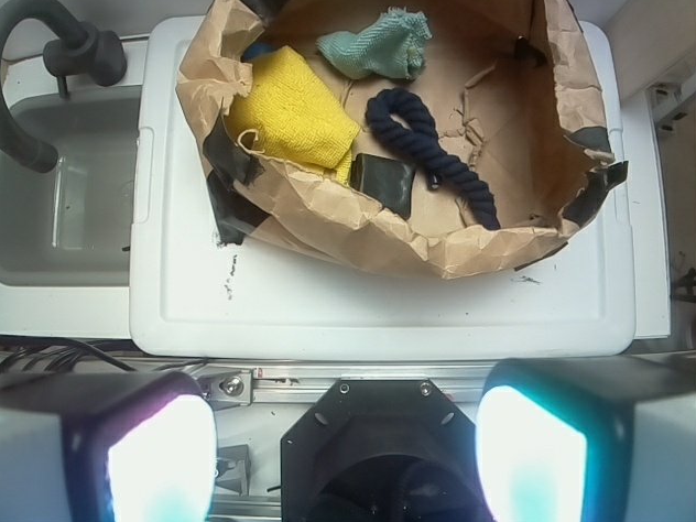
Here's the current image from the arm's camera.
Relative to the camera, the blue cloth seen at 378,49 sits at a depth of 27.1cm.
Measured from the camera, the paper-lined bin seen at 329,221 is 18.4cm away.
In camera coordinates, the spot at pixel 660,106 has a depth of 30.2cm.
